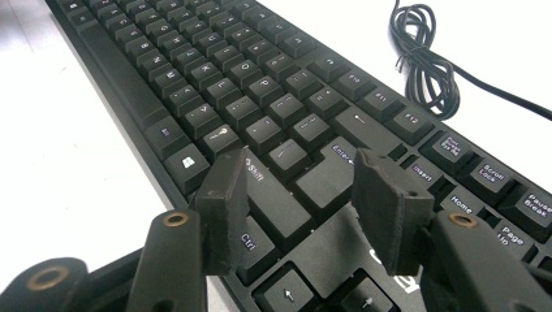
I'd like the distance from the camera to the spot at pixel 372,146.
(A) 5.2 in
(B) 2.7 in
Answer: A
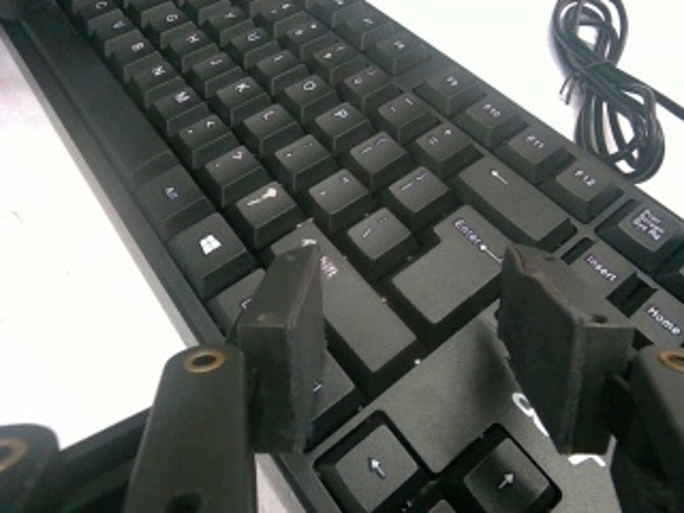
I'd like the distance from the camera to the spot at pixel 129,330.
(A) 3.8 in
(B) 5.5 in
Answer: B
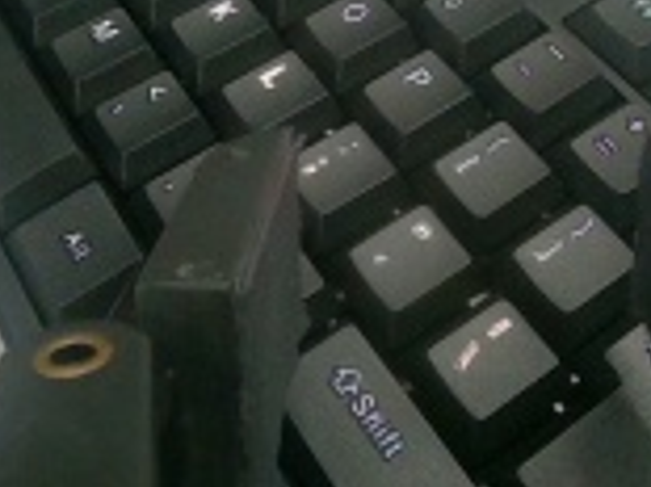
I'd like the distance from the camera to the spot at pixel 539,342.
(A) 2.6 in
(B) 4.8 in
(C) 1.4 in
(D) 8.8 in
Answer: B
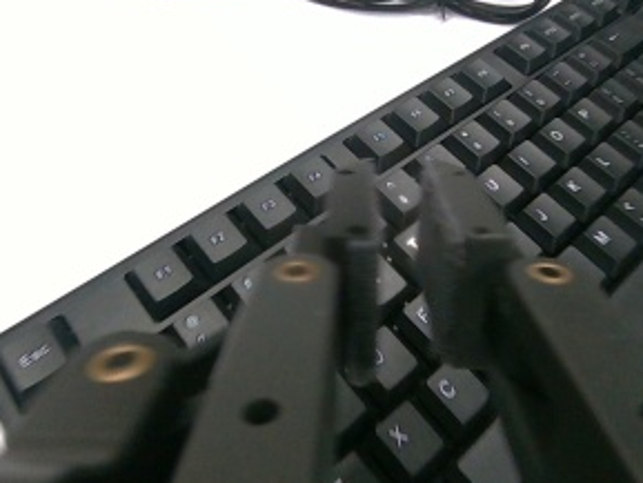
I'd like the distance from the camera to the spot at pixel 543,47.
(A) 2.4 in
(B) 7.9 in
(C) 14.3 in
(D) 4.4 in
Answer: B
